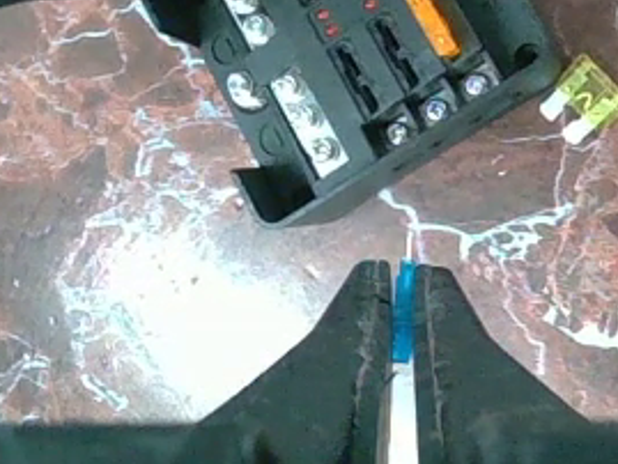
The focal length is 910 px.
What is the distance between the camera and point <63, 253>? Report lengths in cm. 29.9
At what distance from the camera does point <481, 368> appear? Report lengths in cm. 9.5
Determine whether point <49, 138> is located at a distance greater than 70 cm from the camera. No.
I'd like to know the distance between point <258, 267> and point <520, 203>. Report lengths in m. 0.080
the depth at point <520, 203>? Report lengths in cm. 24.0
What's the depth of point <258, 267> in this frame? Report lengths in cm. 27.2
